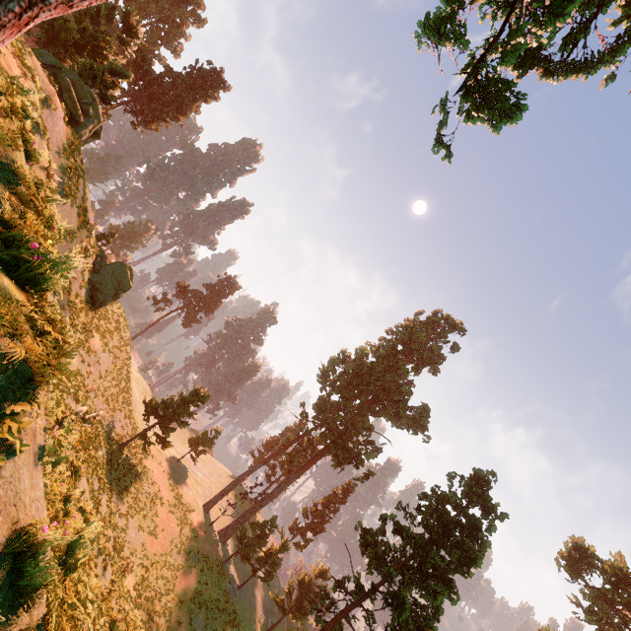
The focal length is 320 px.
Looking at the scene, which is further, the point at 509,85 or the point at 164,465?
the point at 164,465

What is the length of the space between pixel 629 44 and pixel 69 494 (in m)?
21.9

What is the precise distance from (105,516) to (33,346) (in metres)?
15.5

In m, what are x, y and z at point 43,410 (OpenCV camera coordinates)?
(-2.38, 0.83, 2.77)

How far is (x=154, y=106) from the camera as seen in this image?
39344mm

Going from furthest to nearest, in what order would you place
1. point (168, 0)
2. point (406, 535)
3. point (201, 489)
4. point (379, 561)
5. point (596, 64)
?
point (168, 0) > point (201, 489) > point (379, 561) > point (406, 535) > point (596, 64)

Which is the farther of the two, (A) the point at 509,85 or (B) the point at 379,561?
(B) the point at 379,561

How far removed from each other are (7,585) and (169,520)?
32.4 meters

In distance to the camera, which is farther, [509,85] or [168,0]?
[168,0]

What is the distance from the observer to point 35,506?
96.3 inches

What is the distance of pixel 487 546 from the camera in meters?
21.9

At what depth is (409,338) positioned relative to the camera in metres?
44.4

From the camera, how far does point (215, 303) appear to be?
6025 centimetres

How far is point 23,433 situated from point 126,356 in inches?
1332

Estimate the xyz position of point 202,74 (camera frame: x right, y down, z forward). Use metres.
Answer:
(-15.32, -32.71, 42.81)

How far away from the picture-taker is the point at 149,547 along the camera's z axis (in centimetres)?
2398

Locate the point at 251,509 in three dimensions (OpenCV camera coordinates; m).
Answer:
(-7.39, 22.53, 36.69)

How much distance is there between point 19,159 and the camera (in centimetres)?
399

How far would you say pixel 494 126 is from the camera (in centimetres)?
1040

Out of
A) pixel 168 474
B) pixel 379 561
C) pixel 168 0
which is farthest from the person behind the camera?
pixel 168 0

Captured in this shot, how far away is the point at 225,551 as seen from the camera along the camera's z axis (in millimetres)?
34188

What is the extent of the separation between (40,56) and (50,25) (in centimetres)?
928

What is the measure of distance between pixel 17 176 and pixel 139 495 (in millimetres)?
30656
